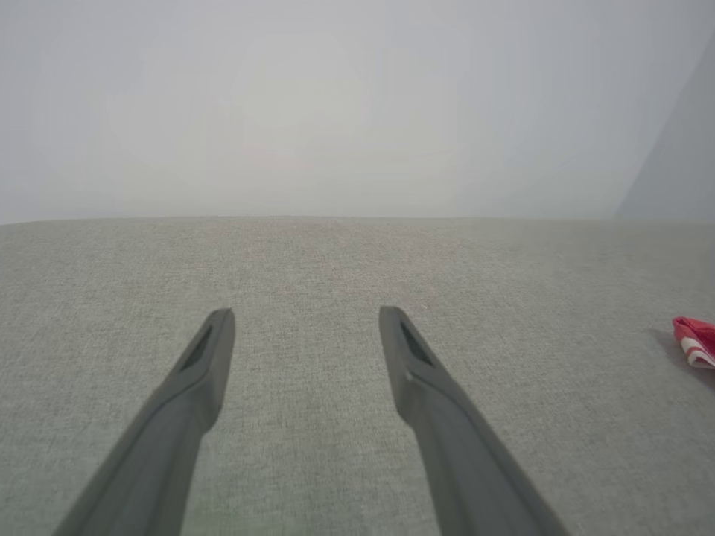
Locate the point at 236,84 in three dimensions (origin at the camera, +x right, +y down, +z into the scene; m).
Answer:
(-0.157, -0.241, 0.458)

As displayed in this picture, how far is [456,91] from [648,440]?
47.5 cm

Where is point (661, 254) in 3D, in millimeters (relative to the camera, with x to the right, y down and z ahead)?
(296, -14, 385)

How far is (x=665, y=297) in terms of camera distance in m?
0.318

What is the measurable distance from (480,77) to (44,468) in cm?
61.3

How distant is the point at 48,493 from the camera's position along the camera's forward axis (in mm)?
140

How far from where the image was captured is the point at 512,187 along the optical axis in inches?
25.63

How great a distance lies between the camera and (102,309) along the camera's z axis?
233 millimetres

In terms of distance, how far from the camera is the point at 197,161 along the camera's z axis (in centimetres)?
49.9

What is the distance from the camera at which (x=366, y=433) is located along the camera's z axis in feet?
0.604

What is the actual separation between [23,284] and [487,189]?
0.631 m

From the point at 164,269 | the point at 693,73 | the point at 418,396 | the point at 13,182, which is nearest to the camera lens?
the point at 418,396

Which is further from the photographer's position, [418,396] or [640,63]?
[640,63]

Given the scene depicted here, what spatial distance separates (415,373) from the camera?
8.0cm

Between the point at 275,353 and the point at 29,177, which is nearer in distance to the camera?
the point at 275,353

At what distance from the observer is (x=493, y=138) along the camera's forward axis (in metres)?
0.590

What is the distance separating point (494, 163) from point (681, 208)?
0.419 meters

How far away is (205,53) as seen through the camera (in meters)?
0.428

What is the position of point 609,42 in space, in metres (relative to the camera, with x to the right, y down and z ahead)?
(0.359, -0.323, 0.540)

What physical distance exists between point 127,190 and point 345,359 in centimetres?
46.1

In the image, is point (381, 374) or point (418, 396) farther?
point (381, 374)

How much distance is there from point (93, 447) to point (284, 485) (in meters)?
0.092

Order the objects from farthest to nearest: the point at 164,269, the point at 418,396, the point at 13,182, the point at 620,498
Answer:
the point at 13,182
the point at 164,269
the point at 620,498
the point at 418,396
